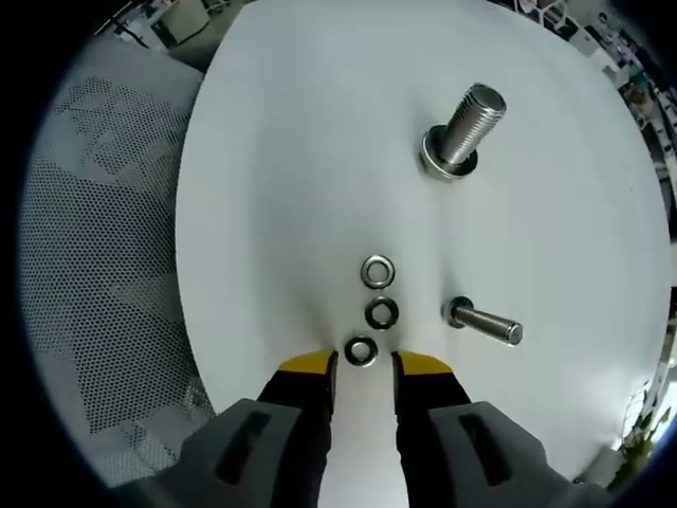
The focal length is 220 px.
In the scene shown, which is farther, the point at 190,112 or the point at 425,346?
the point at 190,112

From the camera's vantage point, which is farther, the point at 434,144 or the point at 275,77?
the point at 275,77

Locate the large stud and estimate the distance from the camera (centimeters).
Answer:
(462, 132), 8.9 centimeters

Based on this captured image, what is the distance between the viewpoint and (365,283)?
0.420 ft

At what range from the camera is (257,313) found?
12.8cm

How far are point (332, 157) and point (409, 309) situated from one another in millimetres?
107

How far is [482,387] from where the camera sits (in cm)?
12.2

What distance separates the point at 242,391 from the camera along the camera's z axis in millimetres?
123

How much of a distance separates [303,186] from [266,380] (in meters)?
0.130

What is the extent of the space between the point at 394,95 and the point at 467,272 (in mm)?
140

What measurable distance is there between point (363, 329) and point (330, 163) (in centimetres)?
10.5

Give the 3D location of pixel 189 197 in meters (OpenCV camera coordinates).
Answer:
(-0.129, -0.044, 0.135)

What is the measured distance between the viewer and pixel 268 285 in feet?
0.424

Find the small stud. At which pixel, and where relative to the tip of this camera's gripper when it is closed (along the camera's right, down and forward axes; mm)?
[485, 322], offset (47, -24, -41)

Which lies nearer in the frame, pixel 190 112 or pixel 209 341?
pixel 209 341

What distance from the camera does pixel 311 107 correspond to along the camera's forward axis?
0.139 metres

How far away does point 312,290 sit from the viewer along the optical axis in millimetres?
129

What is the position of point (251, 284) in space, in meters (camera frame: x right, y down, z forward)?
(-0.066, 0.019, 0.129)

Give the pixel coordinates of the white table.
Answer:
(264, 159)

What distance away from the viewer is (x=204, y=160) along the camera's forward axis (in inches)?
5.40
